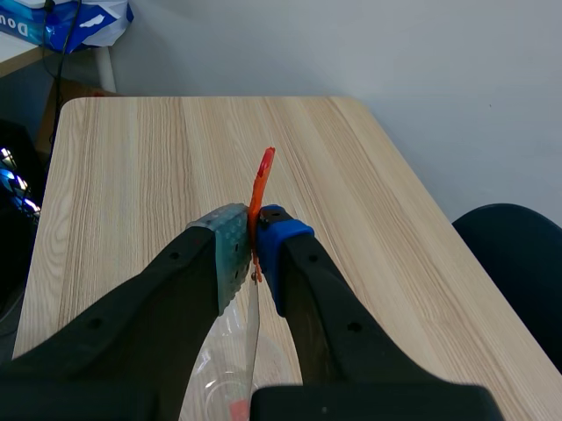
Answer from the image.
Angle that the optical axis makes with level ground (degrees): 48 deg
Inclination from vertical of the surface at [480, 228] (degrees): 29 deg
